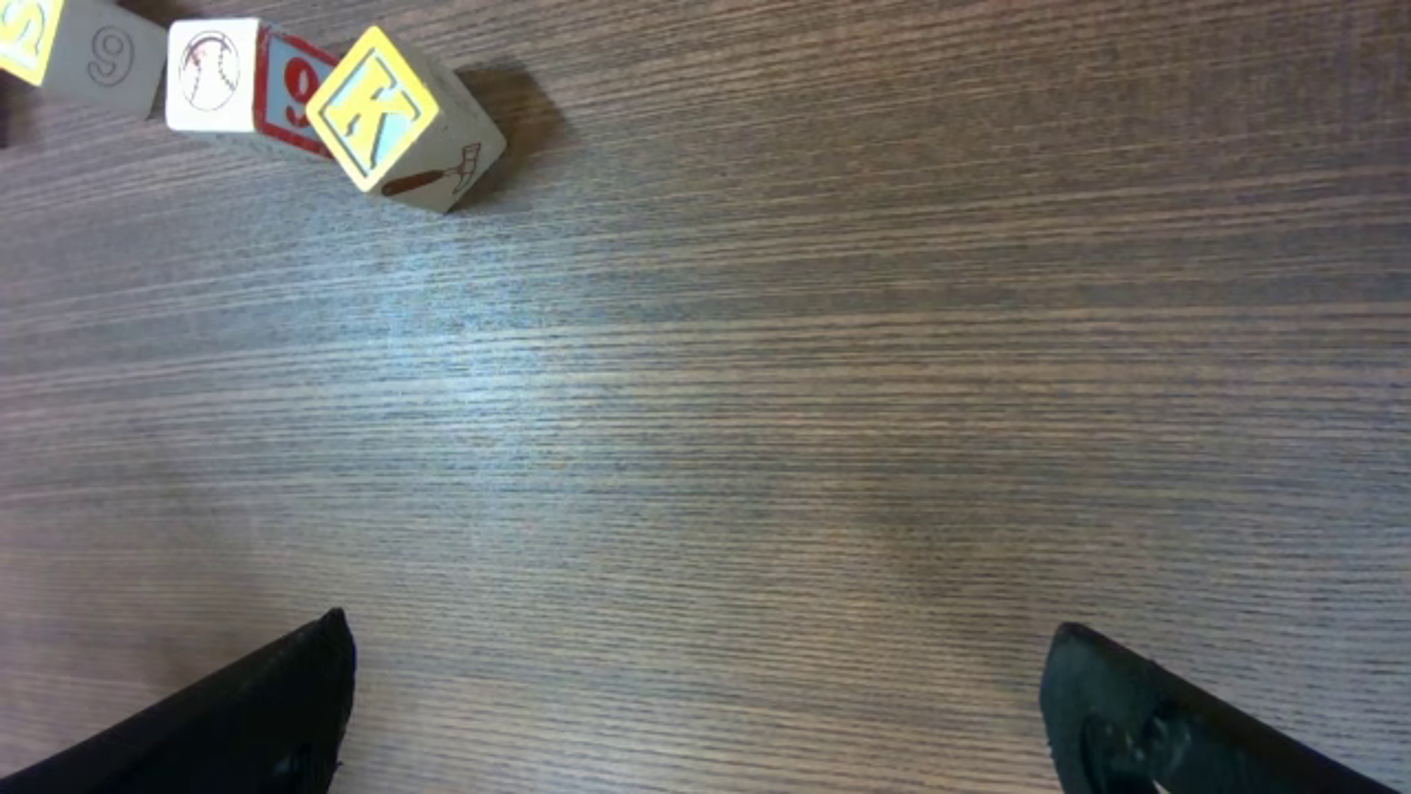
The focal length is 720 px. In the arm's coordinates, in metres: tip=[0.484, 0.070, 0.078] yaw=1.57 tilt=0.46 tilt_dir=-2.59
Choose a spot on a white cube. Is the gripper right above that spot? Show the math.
White cube: at (248, 69)
Where the gripper would land: (789, 522)
Gap right in the image ≈ -0.137 m
Gap up in the image ≈ 0.115 m
Image right, in the arm's axes = (cos(yaw), sin(yaw)) = (cos(1.57), sin(1.57)) = (0.001, 1.000)
Image up, in the arm's axes = (-sin(yaw), cos(yaw)) = (-1.000, 0.001)
Move = gap right × image right + gap up × image up = -0.137 × (0.001, 1.000) + 0.115 × (-1.000, 0.001) = (-0.115, -0.137) m
New position = tip + move = (0.484, 0.070) + (-0.115, -0.137) = (0.369, -0.067) m
Distance to move = √((-0.115)² + (-0.137)²) = 0.179 m
Lined up (within 0.02 m)? 0.179 ≥ 0.02, so no
